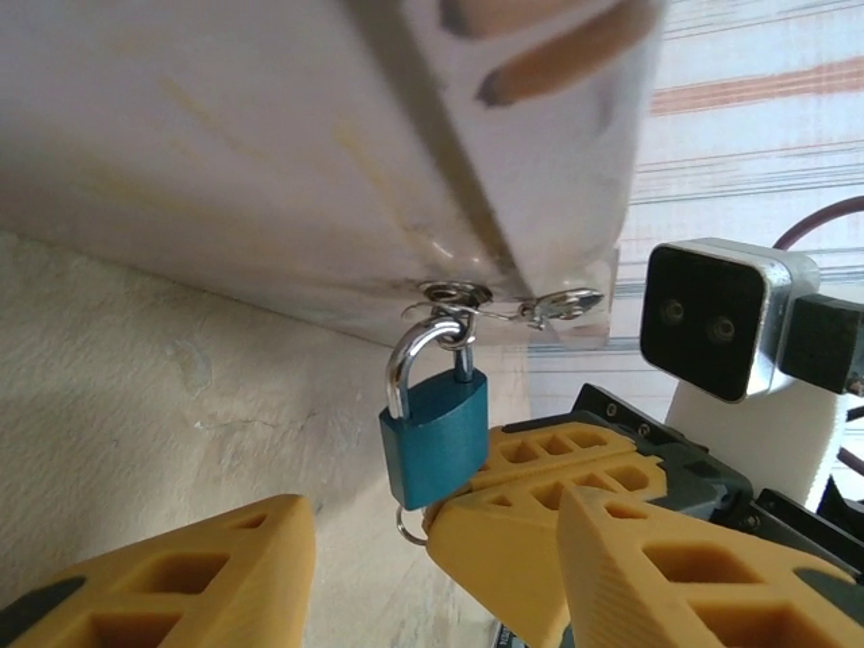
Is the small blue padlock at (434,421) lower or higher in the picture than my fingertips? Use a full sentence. In the picture, the small blue padlock at (434,421) appears higher than the fingertips.
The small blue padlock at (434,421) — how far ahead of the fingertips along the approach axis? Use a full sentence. Along where the gripper points, the separation between its tips and the small blue padlock at (434,421) is 1.7 cm.
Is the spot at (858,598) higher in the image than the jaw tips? No.
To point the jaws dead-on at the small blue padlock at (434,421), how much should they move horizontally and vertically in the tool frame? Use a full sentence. Aligning the claw with the small blue padlock at (434,421) in the gripper's own frame takes 0.1 cm right and 0.7 cm up.
